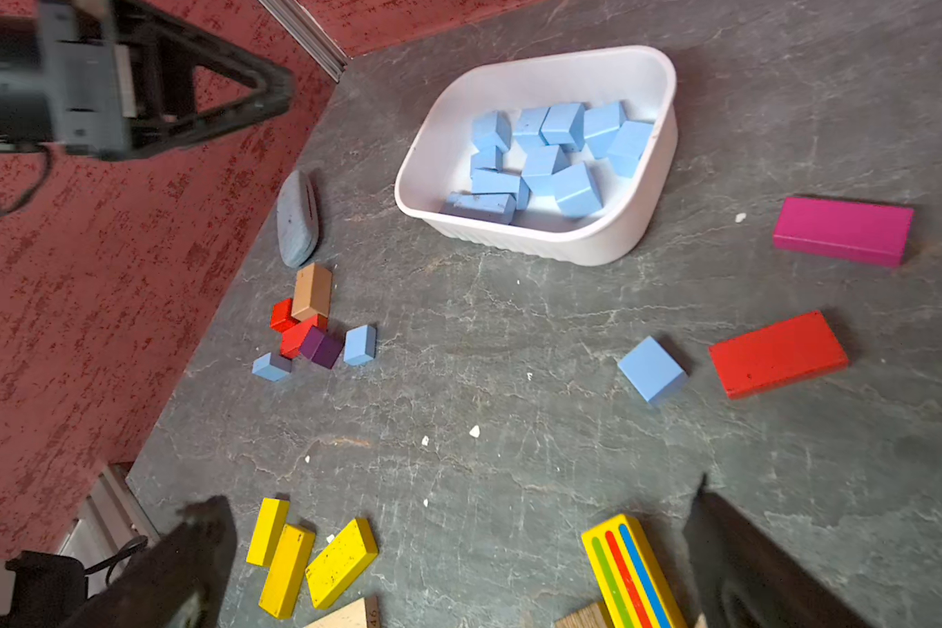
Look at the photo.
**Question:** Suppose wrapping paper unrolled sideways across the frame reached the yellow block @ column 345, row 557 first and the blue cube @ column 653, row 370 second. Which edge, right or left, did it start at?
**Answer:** left

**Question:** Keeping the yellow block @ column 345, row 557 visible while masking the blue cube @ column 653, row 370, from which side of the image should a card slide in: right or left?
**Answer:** right

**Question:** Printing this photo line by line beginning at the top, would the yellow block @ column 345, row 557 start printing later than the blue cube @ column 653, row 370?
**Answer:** yes

